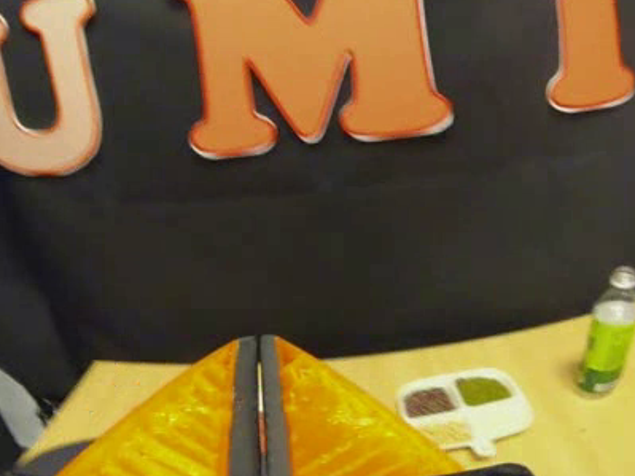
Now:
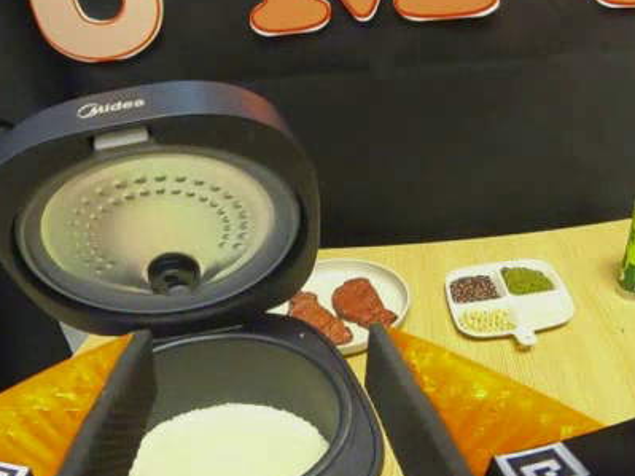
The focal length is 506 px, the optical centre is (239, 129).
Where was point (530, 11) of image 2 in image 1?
[483, 122]
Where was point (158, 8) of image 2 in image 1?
[95, 123]
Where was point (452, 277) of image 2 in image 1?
[405, 391]
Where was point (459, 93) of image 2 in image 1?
[408, 208]
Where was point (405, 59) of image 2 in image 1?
[352, 178]
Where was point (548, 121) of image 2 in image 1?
[501, 230]
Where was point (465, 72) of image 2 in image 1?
[415, 187]
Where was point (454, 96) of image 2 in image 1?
[403, 211]
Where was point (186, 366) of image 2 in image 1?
out of view
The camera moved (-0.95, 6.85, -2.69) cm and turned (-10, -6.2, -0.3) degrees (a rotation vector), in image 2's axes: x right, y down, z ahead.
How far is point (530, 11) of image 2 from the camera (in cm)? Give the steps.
In image 1: (483, 122)
Lens distortion: too large to triangulate
Depth by eye ≈ 60.0 cm
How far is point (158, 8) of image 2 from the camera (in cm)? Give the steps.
In image 1: (95, 123)
Lens distortion: too large to triangulate
Depth by eye ≈ 77.7 cm
